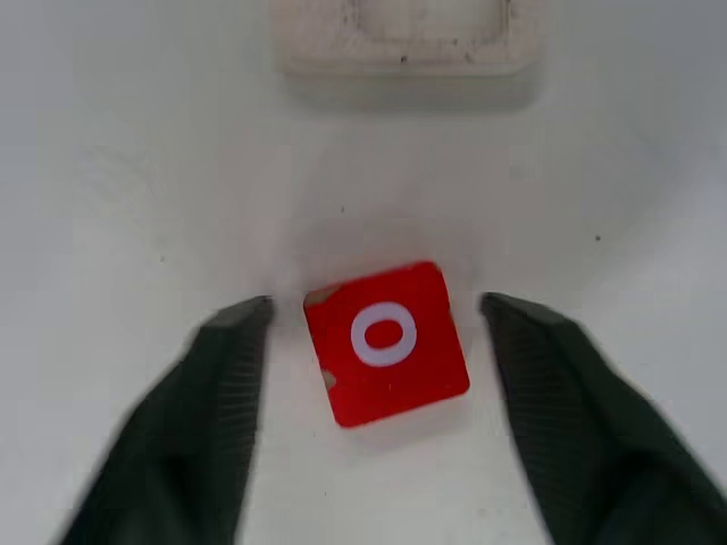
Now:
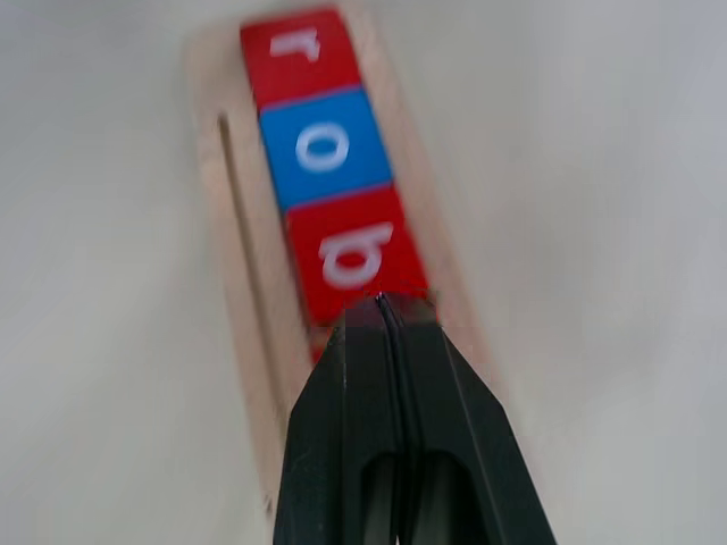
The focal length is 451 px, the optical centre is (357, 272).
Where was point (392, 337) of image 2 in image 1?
on the gripper
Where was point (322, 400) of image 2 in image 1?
on the gripper
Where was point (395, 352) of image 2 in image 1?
on the gripper
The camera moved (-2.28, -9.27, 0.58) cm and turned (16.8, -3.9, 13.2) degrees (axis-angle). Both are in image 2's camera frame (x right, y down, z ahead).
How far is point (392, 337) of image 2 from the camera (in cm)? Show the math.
Same point in image 1: it moves with the camera, so can't triangulate
Depth by eye: about 7.2 cm
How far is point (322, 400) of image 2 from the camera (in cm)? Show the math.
Same point in image 1: it moves with the camera, so can't triangulate
Depth by eye: about 6.5 cm
